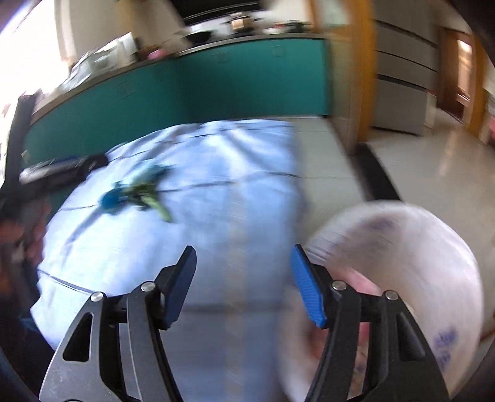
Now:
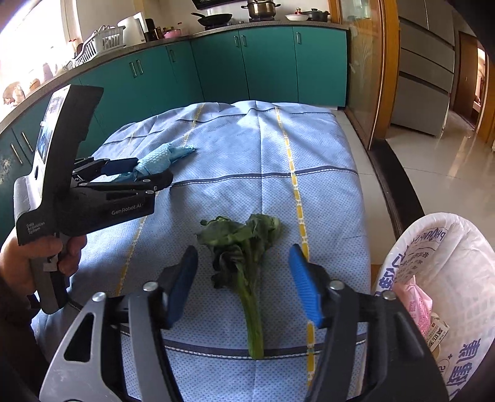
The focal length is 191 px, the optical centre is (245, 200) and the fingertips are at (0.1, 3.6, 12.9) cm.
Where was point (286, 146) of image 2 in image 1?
[239, 159]
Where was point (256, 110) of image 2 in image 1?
[221, 130]
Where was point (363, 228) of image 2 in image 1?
[291, 220]
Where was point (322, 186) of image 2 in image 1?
[261, 188]
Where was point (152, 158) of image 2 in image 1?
[134, 175]
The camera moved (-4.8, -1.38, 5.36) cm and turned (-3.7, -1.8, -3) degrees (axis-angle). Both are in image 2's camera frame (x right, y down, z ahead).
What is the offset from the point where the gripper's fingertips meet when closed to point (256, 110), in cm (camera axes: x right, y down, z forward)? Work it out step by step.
Match in image 1: (221, 130)
Lens distortion: too large to triangulate
Depth ~ 29.8 cm
Right of the camera ~ 1.9 cm
Down from the camera ~ -15.2 cm
Offset = (right, down, depth) - fingertips = (1.9, -15.2, 29.8) - (0.1, 3.6, 12.9) = (1.8, -18.8, 16.9) cm
Would closing now pinch that exact spot? no
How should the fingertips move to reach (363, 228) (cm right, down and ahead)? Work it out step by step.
Match in image 1: (291, 220)
Lens distortion: too large to triangulate
Depth ~ 13.9 cm
Right of the camera ~ 10.0 cm
Down from the camera ~ 2.4 cm
Offset = (right, down, depth) - fingertips = (10.0, 2.4, 13.9) - (0.1, 3.6, 12.9) = (9.9, -1.2, 1.0) cm
Would closing now pinch that exact spot? no
